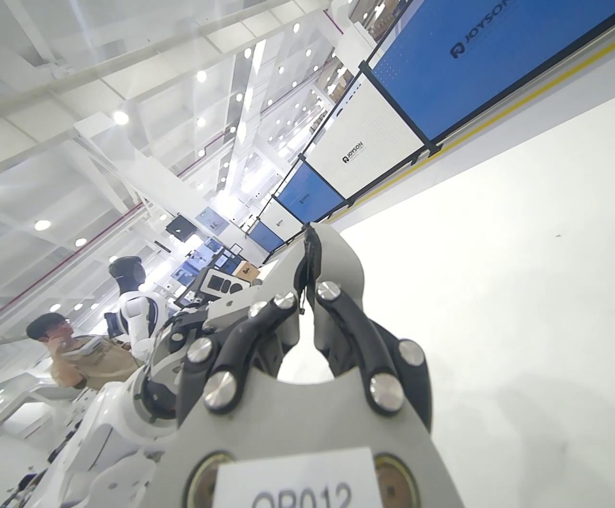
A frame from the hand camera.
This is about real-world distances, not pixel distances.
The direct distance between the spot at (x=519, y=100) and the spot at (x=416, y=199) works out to 2007 mm.
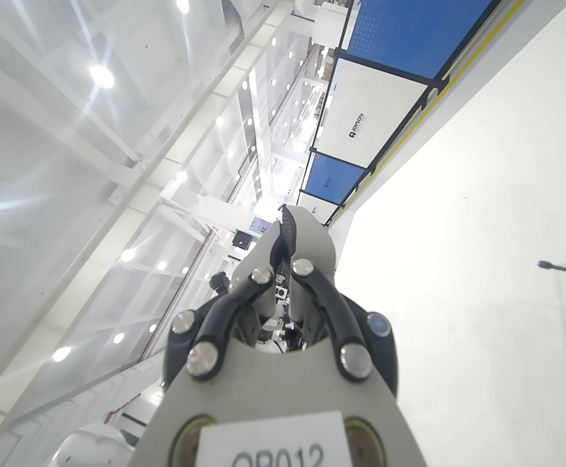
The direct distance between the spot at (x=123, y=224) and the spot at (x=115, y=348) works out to 3989 mm.
